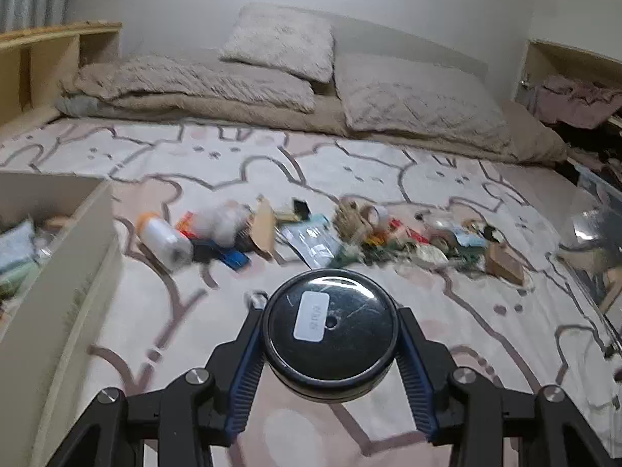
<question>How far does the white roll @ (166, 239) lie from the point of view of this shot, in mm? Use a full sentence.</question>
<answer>The estimated depth of the white roll @ (166, 239) from the camera is 325mm.</answer>
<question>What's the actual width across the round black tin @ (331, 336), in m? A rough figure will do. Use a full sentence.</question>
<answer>The width of the round black tin @ (331, 336) is 0.05m.</answer>
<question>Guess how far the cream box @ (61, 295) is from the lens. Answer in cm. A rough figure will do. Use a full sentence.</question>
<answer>The camera sees the cream box @ (61, 295) at a depth of 17cm.</answer>
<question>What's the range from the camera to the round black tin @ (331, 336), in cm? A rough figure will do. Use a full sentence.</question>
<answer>The camera sees the round black tin @ (331, 336) at a depth of 10cm.</answer>
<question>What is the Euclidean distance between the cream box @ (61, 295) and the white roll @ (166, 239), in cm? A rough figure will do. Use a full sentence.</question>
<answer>The straight-line distance between the cream box @ (61, 295) and the white roll @ (166, 239) is 16cm.</answer>
